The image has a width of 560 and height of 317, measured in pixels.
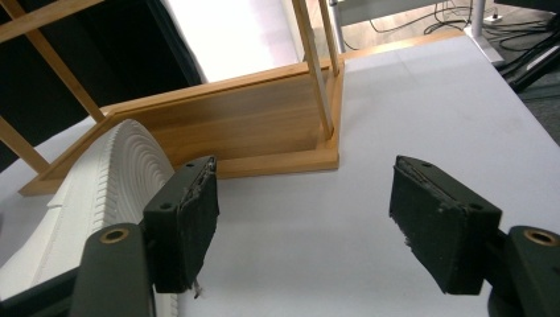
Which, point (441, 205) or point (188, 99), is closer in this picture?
point (441, 205)

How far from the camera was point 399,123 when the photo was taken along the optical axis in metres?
0.29

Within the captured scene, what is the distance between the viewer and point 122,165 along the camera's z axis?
0.650 feet

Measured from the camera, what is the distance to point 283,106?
1.240 ft

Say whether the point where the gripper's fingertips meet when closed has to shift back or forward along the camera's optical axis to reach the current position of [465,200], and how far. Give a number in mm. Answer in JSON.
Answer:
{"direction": "back", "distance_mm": 44}

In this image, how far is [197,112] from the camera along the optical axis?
0.44 meters

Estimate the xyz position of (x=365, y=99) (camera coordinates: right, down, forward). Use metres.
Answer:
(0.101, -0.069, 0.338)

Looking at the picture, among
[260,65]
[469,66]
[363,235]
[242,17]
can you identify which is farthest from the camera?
[260,65]

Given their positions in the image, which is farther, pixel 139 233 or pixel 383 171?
pixel 383 171

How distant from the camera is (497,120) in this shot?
0.25 meters

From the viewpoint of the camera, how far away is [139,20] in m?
1.50

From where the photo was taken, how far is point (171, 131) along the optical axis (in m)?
0.42

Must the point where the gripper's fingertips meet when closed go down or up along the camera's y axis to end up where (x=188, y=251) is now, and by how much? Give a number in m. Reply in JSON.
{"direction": "down", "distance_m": 0.018}

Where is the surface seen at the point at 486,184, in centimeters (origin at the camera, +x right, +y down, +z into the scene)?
(15.3, 1.9, 21.0)

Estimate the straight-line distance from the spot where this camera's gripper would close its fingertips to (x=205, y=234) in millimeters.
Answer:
43

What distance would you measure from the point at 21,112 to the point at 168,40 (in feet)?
2.49

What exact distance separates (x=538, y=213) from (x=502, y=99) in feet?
0.44

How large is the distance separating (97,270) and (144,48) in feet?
5.95

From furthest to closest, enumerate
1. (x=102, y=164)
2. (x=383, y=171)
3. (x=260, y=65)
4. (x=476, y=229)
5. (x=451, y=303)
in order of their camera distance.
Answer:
(x=260, y=65) → (x=383, y=171) → (x=102, y=164) → (x=451, y=303) → (x=476, y=229)

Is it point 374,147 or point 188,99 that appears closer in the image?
point 374,147

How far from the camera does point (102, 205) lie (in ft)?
0.54

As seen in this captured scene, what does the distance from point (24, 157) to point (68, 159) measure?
0.05m

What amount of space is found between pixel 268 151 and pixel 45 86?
5.030ft

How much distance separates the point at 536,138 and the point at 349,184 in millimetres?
152

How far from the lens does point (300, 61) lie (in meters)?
1.98

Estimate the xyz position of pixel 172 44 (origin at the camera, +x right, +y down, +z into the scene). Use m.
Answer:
(-0.602, -0.640, 1.606)

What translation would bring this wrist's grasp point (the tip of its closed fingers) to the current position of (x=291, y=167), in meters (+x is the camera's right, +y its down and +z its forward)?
(0.002, 0.002, 0.164)
